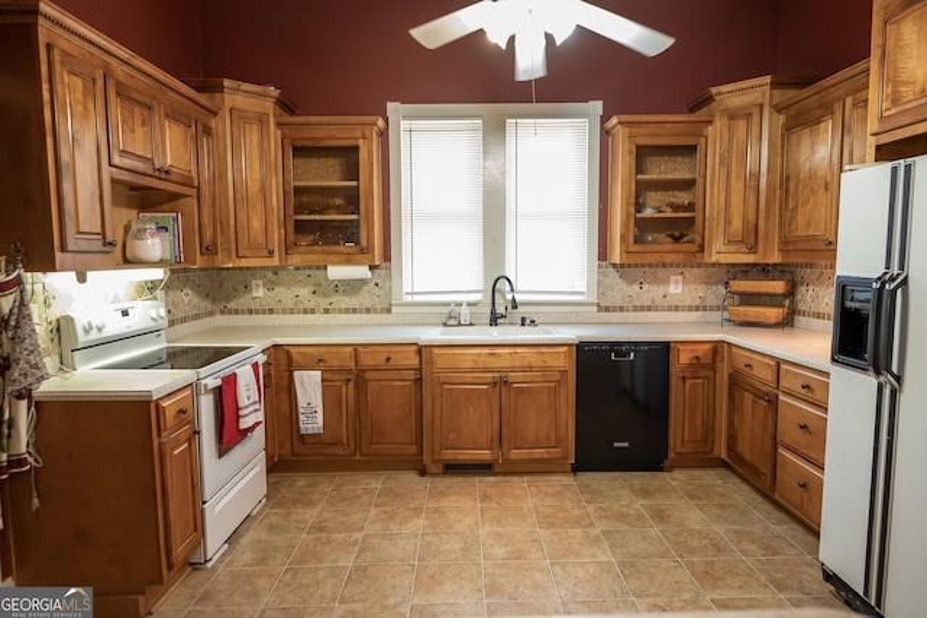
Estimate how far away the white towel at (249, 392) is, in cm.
271.7
